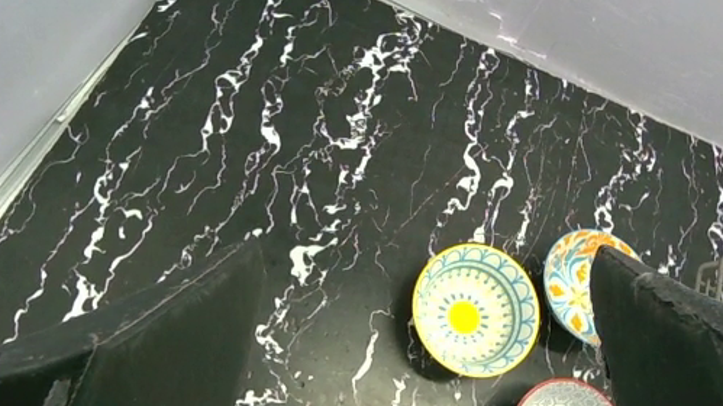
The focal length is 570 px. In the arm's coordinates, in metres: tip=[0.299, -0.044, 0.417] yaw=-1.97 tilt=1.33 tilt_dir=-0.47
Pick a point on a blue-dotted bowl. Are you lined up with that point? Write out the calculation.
Blue-dotted bowl: pixel (475, 303)
Going straight down, the gripper lands at: (299, 397)
Gap right in the image ≈ 0.162 m
Gap up in the image ≈ 0.092 m
Image right, in the arm's axes = (cos(yaw), sin(yaw)) = (cos(-1.97), sin(-1.97)) = (-0.389, -0.921)
Image up, in the arm's axes = (-sin(yaw), cos(yaw)) = (0.921, -0.389)
Move = gap right × image right + gap up × image up = 0.162 × (-0.389, -0.921) + 0.092 × (0.921, -0.389) = (0.022, -0.185) m
New position = tip + move = (0.299, -0.044) + (0.022, -0.185) = (0.321, -0.229) m
Distance to move = √(0.022² + (-0.185)²) = 0.186 m
Lined up (within 0.02 m)? 0.186 ≥ 0.02, so no
